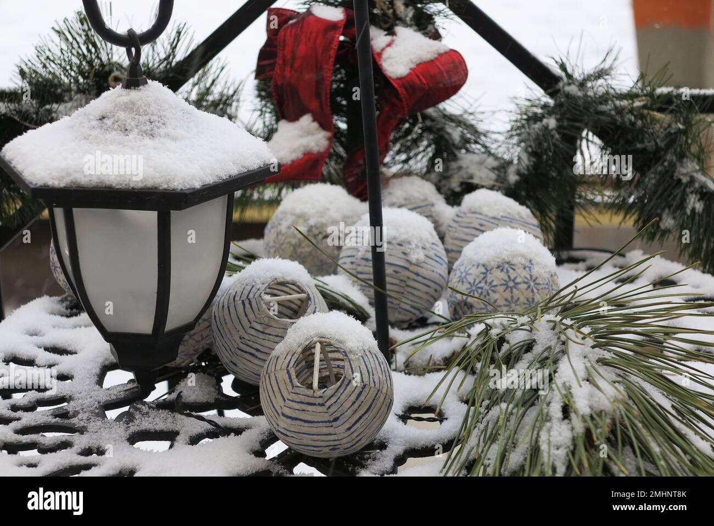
Does the width of the red fabric ribbon bow exceed 0.1 m? Yes or no? Yes.
Okay, the frosted glass lantern panel seen at (194,258) versus the red fabric ribbon bow: which one's closer to the camera? Answer in a sentence. Between the frosted glass lantern panel seen at (194,258) and the red fabric ribbon bow, the one that comes first in depth is the frosted glass lantern panel.
How long is the frosted glass lantern panel seen at (194,258), as best you can tell (meters)? Answer in a sentence. The maximum extent of the frosted glass lantern panel seen at (194,258) is roughly 0.099 m.
